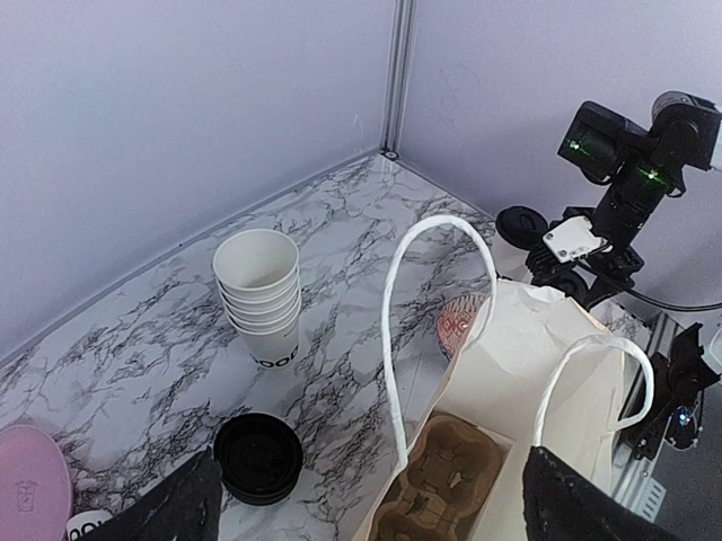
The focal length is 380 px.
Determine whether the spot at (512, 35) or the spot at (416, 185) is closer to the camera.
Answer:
spot at (512, 35)
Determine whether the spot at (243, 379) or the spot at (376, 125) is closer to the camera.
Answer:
spot at (243, 379)
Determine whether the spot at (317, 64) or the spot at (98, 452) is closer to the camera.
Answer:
spot at (98, 452)
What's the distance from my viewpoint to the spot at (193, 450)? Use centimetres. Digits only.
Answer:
39.7
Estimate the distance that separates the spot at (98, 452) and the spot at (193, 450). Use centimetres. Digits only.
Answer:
14.0
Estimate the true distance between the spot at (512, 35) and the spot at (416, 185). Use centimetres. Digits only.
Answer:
36.5
